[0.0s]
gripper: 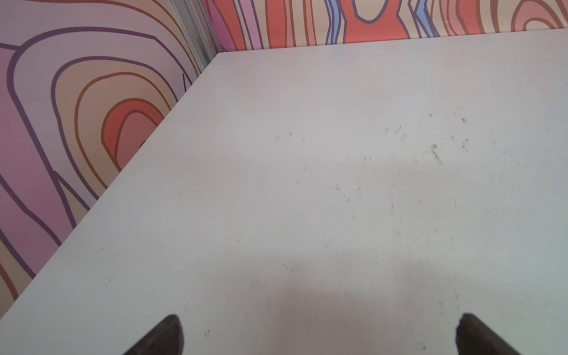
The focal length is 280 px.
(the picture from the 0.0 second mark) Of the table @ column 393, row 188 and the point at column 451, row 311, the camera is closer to the point at column 451, row 311.
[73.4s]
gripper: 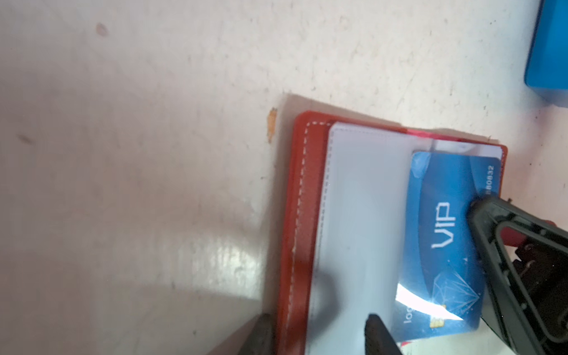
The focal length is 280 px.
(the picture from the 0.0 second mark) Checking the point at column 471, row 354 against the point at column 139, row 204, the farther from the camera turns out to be the point at column 139, row 204.
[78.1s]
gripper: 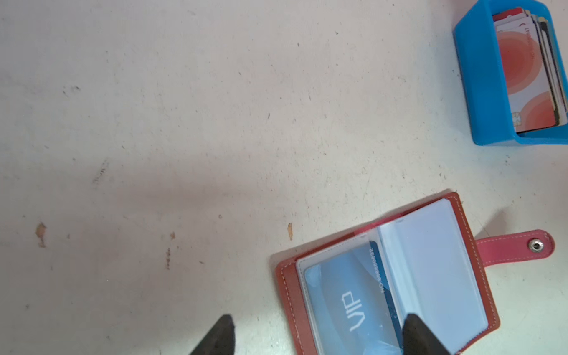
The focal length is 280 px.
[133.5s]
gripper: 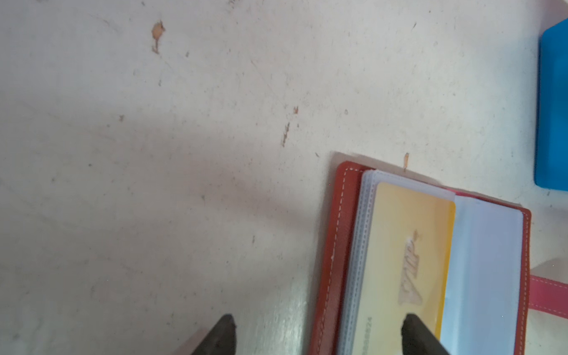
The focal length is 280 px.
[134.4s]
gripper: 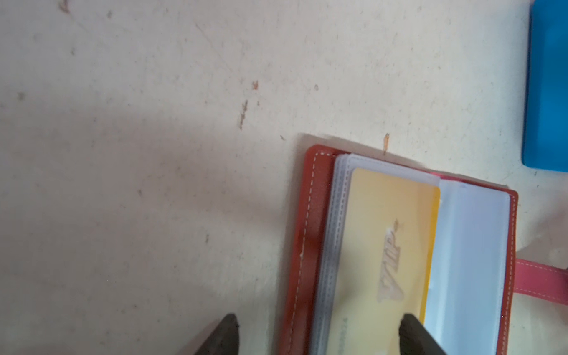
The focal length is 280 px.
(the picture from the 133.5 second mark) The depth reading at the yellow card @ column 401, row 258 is 4.9 inches.
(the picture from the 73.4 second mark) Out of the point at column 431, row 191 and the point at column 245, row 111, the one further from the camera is the point at column 431, row 191.
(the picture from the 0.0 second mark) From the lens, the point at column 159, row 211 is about 10.3 inches away.
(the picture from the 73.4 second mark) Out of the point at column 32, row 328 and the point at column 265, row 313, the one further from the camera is the point at column 265, row 313.
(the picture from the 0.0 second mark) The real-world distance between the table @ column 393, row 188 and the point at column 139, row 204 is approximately 8.9 inches.
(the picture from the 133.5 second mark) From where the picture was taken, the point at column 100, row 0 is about 3.9 inches away.
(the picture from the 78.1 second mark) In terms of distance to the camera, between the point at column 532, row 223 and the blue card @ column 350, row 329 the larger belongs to the point at column 532, row 223.
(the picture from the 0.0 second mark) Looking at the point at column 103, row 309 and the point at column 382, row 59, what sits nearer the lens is the point at column 103, row 309.
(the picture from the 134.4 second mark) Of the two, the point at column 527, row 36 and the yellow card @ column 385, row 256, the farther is the point at column 527, row 36.
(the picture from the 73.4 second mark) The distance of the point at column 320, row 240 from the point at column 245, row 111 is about 1.8 inches.
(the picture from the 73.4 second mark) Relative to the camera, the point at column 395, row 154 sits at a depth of 4.0 inches.
